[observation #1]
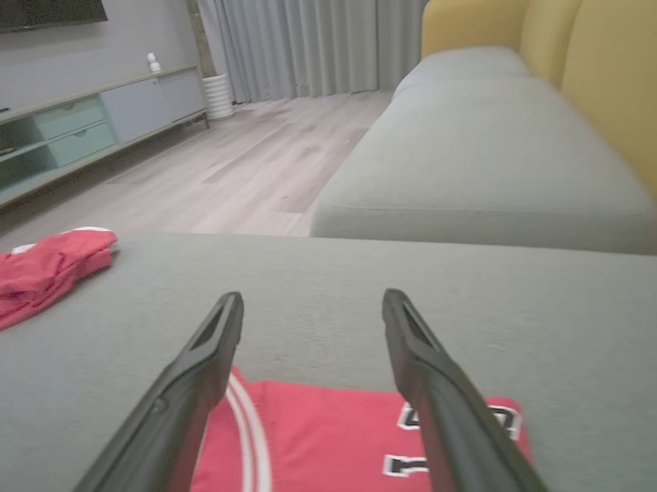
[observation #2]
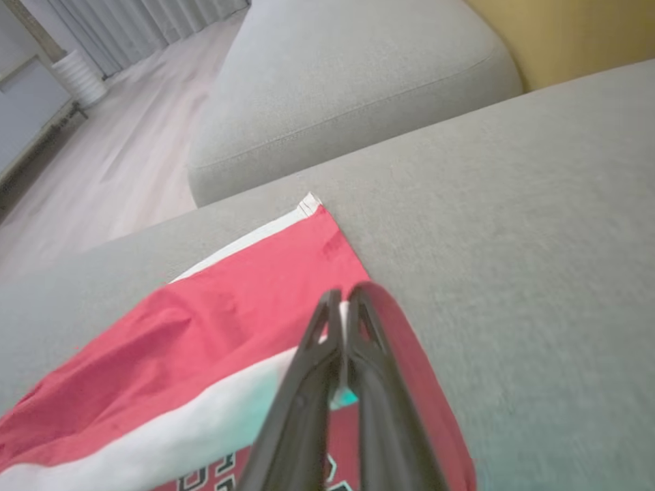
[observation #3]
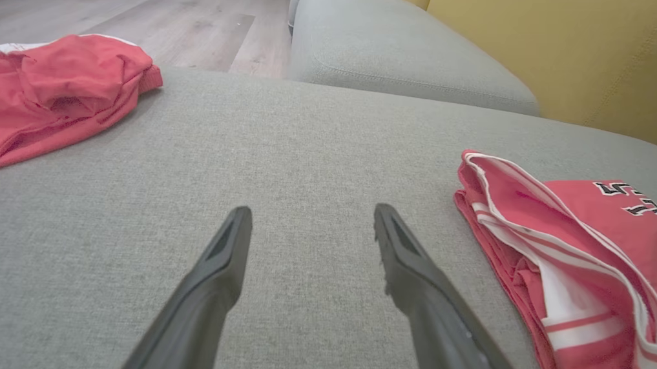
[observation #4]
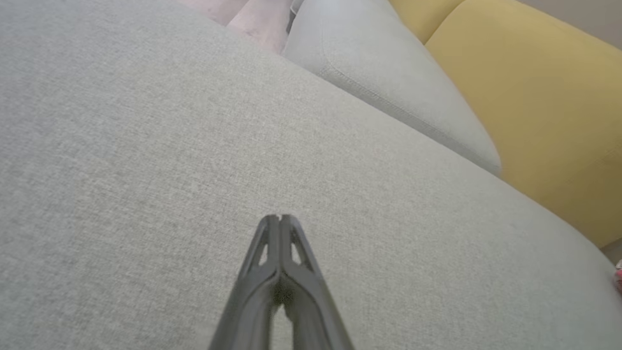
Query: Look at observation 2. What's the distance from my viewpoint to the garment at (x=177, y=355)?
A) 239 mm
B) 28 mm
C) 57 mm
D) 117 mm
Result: A
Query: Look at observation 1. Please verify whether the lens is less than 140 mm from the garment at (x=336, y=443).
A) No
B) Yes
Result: A
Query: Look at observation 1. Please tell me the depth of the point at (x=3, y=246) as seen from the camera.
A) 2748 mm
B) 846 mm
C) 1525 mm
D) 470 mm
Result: C
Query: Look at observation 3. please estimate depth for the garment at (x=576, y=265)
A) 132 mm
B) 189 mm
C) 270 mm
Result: B
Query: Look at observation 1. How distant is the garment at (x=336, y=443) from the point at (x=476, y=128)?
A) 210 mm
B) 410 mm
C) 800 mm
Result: C
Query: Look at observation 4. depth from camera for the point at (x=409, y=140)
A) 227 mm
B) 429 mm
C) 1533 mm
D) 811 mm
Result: B
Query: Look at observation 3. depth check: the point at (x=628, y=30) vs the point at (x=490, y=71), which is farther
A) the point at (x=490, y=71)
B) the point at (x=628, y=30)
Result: A
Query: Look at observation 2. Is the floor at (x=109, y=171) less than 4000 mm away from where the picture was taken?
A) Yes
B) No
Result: A
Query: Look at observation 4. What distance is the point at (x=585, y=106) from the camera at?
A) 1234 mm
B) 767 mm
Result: B
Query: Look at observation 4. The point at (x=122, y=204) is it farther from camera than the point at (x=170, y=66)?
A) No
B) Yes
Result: A
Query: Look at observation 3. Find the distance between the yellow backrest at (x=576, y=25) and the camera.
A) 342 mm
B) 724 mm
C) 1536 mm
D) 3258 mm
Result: B
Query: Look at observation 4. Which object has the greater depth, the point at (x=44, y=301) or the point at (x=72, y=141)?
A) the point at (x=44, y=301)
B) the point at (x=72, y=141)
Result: B
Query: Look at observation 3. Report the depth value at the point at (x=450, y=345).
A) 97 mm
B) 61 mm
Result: B
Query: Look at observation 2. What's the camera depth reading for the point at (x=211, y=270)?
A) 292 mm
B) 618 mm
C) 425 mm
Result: A
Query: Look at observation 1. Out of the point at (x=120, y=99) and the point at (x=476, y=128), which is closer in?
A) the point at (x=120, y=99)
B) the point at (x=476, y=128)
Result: B
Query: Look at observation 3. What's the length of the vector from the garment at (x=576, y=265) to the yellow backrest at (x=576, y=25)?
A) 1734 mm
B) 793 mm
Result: B
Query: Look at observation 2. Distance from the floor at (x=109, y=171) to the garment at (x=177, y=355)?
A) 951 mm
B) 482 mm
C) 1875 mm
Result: C
